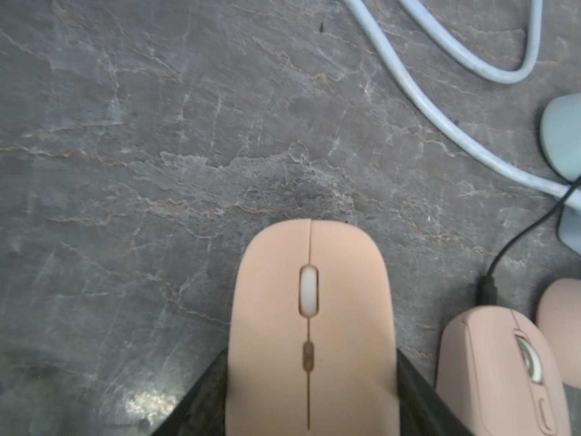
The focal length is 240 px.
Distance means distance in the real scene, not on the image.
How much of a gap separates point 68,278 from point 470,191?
0.209 meters

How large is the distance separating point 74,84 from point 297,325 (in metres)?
0.136

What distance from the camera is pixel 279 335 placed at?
0.254 ft

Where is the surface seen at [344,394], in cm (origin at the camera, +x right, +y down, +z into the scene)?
(1.6, 5.0, 7.2)

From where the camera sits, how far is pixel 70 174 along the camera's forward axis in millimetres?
111

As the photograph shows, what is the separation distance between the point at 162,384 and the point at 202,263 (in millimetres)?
48

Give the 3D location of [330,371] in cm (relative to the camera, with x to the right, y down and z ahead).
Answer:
(1.3, 4.4, 7.4)

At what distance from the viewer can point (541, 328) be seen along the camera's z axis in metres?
0.131

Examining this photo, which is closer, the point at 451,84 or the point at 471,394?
the point at 471,394

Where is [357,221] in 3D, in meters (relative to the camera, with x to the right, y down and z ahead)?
(0.036, 0.002, 0.130)

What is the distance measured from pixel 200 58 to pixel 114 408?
15.0cm

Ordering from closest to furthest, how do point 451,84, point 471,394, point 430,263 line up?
point 471,394 → point 430,263 → point 451,84

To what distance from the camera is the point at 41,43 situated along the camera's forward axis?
11.6cm

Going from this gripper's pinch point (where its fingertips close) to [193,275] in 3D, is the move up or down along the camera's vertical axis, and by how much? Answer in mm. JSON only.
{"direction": "up", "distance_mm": 27}

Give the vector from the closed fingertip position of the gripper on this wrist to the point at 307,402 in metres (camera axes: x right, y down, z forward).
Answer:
(-0.002, 0.000, -0.023)

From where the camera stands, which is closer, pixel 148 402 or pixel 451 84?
pixel 148 402

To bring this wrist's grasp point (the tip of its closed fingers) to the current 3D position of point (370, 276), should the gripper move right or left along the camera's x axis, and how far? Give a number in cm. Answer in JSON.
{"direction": "right", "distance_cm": 2.0}

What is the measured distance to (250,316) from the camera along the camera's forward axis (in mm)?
81

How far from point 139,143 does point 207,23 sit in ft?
0.226

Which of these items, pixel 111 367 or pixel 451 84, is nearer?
pixel 111 367

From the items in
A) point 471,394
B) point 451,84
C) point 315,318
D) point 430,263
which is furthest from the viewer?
point 451,84

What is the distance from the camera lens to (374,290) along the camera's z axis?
0.265ft

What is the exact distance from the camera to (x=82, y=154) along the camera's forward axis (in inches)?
4.43

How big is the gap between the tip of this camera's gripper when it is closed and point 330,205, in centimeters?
6.8

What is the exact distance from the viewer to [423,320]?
12.6 centimetres

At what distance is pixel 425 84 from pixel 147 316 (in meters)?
0.194

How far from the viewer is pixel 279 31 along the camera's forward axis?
137 millimetres
